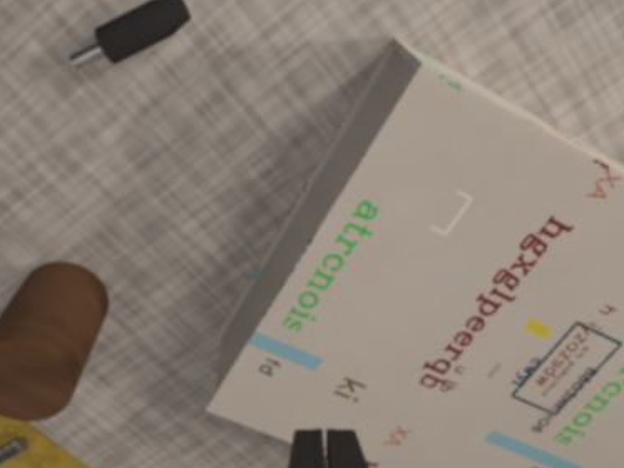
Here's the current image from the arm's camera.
Which object, the cylinder seen at 40,343 or the surface at 81,238, has more distance to the camera? Answer in a sentence.
Answer:
Of the cylinder seen at 40,343 and the surface at 81,238, the camera is farther from the surface at 81,238.
How far away from the viewer does the plug seen at 132,32 sit? (Unit: millimetres) Answer in a sentence.
Answer:
Along the camera's viewing axis, the plug seen at 132,32 is 151 millimeters out.
Depth reading at the book seen at 519,323? (Unit: millimetres) Answer in a sentence.
Answer:
The book seen at 519,323 has a depth from the camera of 174 millimeters.
Tell me the distance from the camera to the surface at 621,126. (Unit: millimetres) Tell me briefly.
Answer:
The surface at 621,126 sits 186 millimeters from the camera.
How much distance separates the camera from the surface at 186,279? (Unit: millimetres) Answer in a sentence.
Answer:
The camera is separated from the surface at 186,279 by 202 millimeters.
How far is the surface at 450,316 from me, looking through this camera? (Unit: millimetres) Answer in a sentence.
Answer:
From the lens, the surface at 450,316 is about 172 millimeters away.
What's the distance between the plug seen at 132,32 and the book seen at 519,323? (Unit: millimetres) Answer in a sentence.
Answer:
Taking depth into account, the plug seen at 132,32 and the book seen at 519,323 are 135 millimeters apart.
